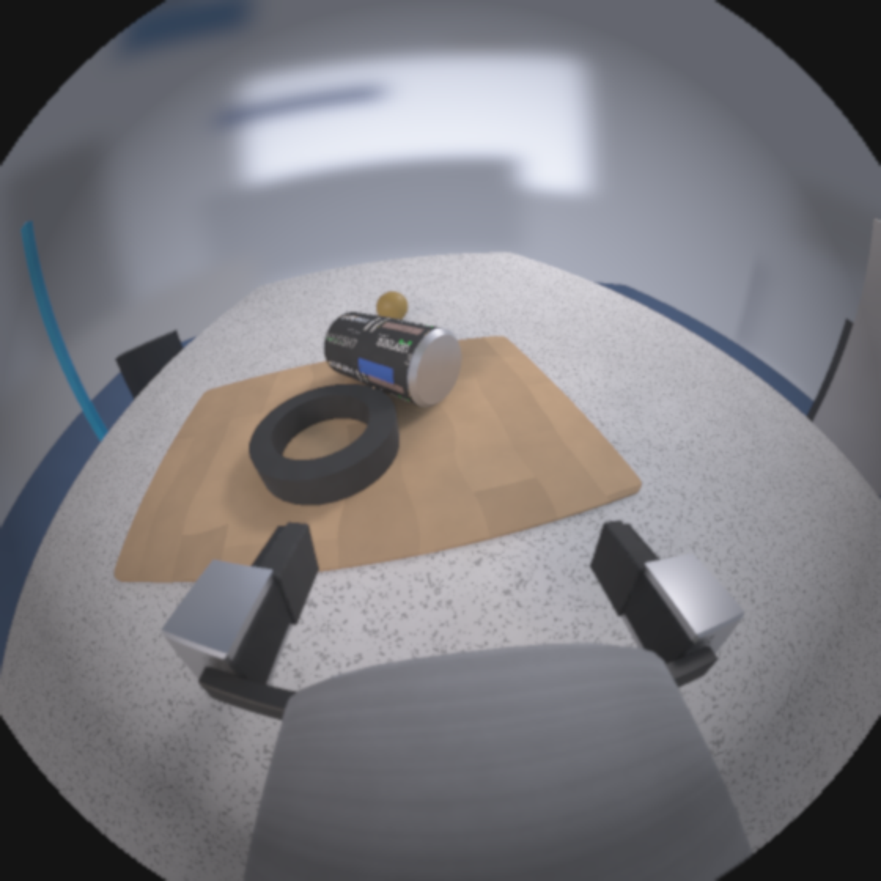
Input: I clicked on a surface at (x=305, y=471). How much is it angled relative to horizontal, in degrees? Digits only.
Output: 1
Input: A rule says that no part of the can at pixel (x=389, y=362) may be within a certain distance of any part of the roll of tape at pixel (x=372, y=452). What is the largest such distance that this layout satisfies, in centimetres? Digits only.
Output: 0.7
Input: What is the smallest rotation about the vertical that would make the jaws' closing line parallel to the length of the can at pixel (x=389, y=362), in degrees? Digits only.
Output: 39
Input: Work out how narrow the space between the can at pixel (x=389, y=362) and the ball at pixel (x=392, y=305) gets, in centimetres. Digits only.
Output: 11.4
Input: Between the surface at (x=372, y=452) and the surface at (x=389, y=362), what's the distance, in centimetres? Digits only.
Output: 8.0
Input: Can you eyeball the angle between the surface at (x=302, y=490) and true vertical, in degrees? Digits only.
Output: 0
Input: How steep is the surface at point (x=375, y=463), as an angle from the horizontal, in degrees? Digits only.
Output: 89
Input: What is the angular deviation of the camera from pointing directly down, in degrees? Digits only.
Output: 50
